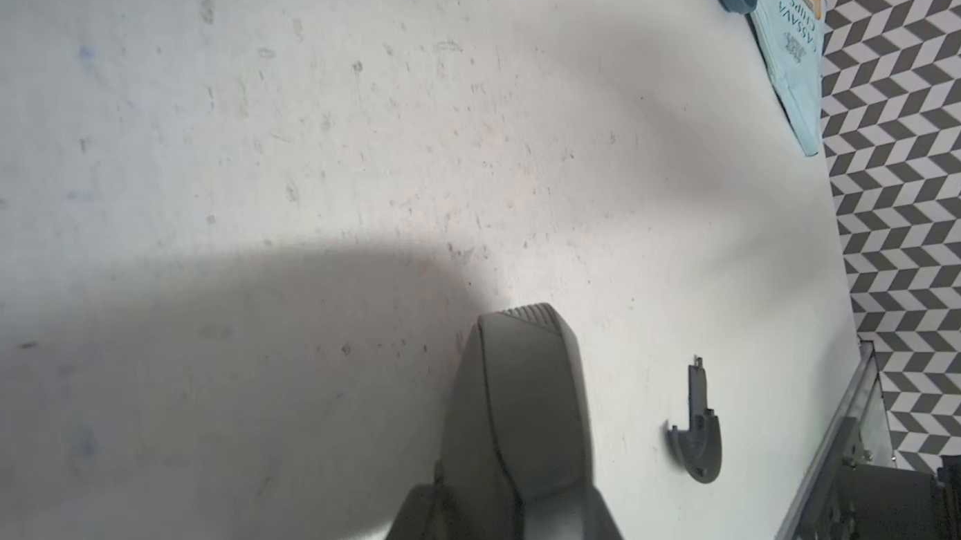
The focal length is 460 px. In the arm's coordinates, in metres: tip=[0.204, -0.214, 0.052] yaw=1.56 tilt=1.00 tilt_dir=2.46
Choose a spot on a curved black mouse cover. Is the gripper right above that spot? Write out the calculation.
Curved black mouse cover: pixel (697, 430)
Where the gripper would land: (459, 483)
Gap right in the picture ~ 0.184 m
Gap up in the picture ~ -0.012 m (as if seen from straight overhead; perspective puts the point's pixel above the landing spot)
Picture right, in the arm's axes = (cos(yaw), sin(yaw)) = (cos(1.56), sin(1.56)) = (0.011, 1.000)
Picture up, in the arm's axes = (-sin(yaw), cos(yaw)) = (-1.000, 0.011)
Move = gap right * picture right + gap up * picture up = 0.184 * (0.011, 1.000) + (-0.012) * (-1.000, 0.011) = (0.014, 0.184) m
Goal = tip + move = (0.204, -0.214) + (0.014, 0.184) = (0.218, -0.030) m
Distance to move = sqrt(0.014**2 + 0.184**2) = 0.185 m
Lined up (within 0.02 m)? 0.185 >= 0.02, so no
